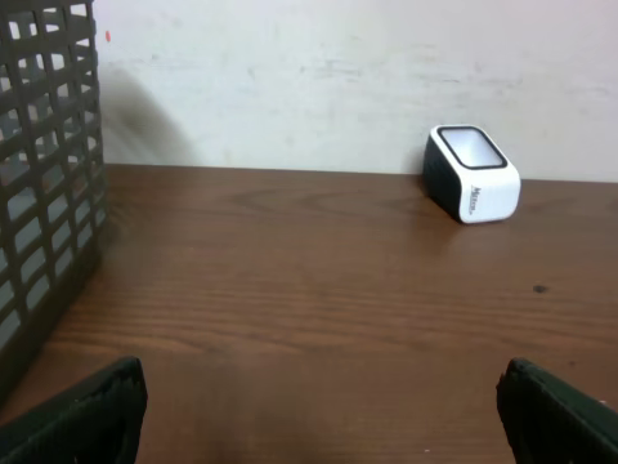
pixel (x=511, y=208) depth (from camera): 52cm.
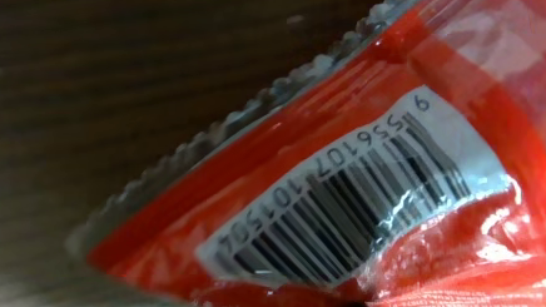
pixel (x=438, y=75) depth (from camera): 8cm.
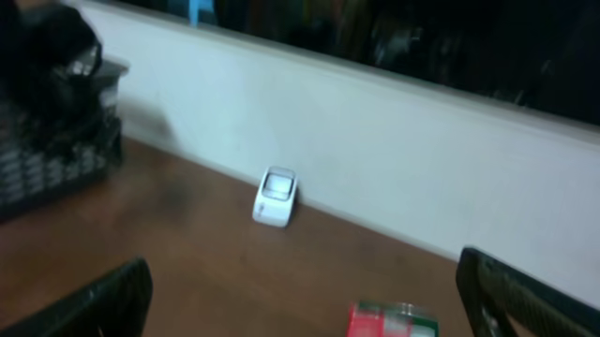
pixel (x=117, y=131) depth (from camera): 47cm.
